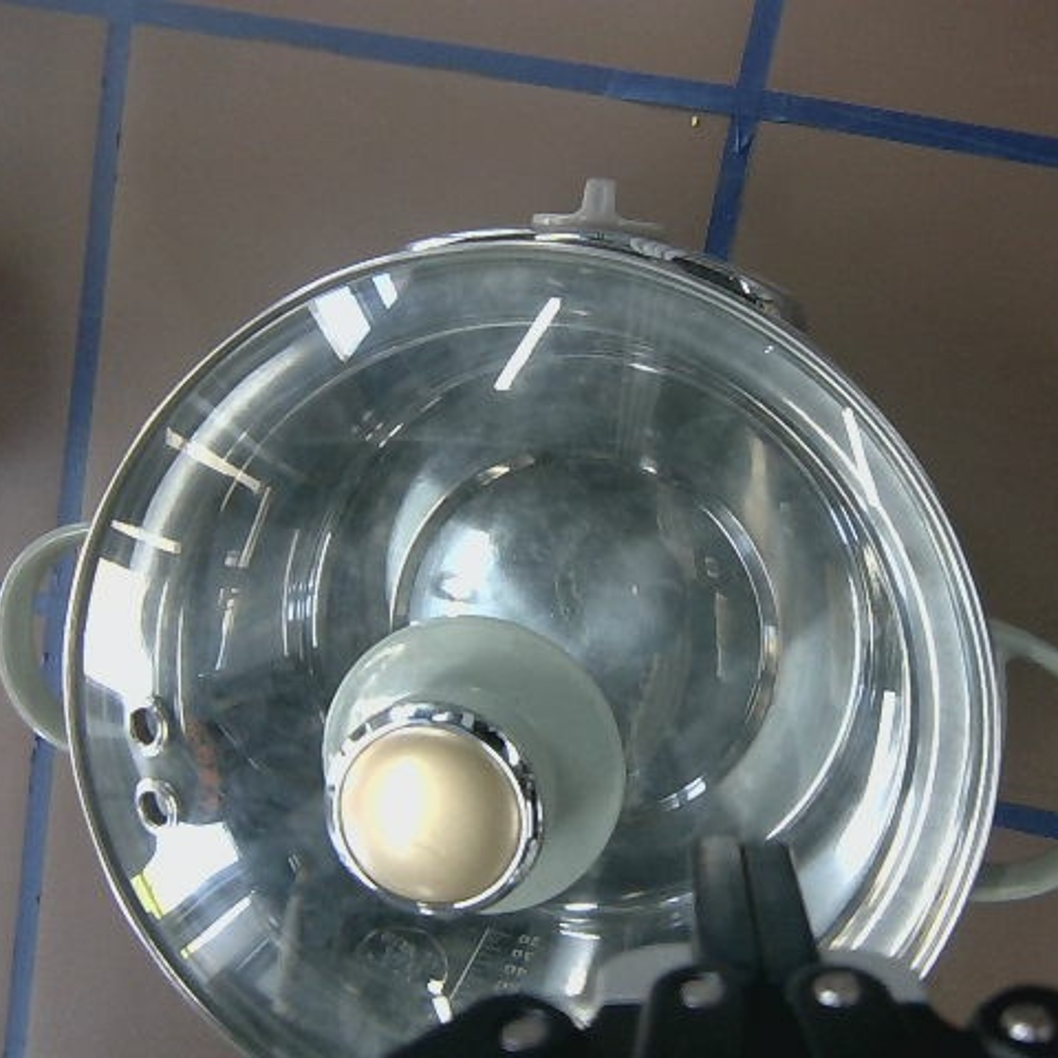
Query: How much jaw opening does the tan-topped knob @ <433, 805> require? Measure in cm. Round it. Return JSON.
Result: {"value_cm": 4}
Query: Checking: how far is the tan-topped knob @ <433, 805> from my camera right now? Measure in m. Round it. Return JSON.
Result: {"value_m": 0.20}
